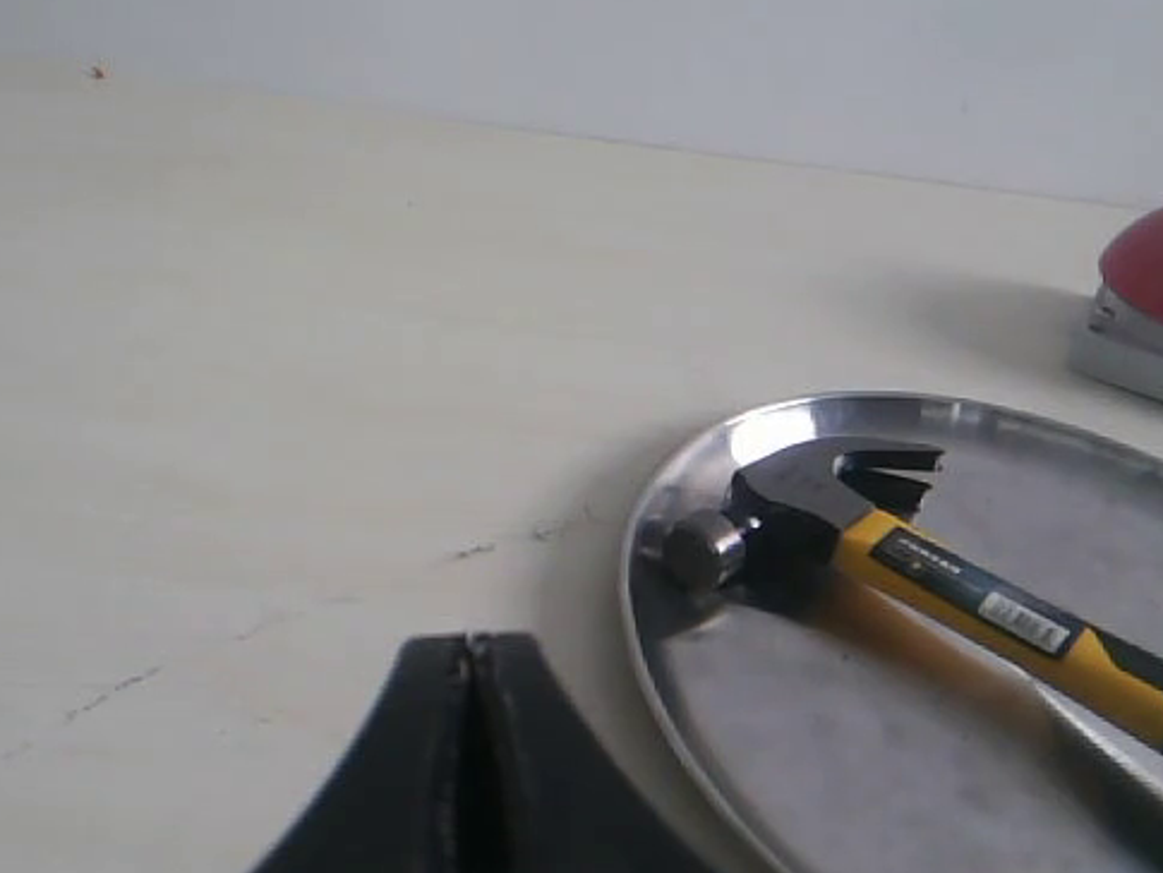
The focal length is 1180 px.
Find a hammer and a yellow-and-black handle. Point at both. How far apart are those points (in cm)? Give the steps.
Hammer: pixel (826, 502), depth ≈ 36.0 cm
Yellow-and-black handle: pixel (1145, 694), depth ≈ 28.6 cm
Gap across the image ≈ 6.6 cm
Depth gap = 36.0 - 28.6 = 7.4 cm
Total distance = sqrt(gap across the image^2 + depth gap^2) = sqrt(6.6^2 + 7.4^2) = 9.9 cm
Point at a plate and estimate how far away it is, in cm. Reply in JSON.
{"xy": [888, 766], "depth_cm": 31.0}
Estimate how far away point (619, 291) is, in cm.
51.2
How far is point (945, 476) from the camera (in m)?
0.422
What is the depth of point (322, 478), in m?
0.382
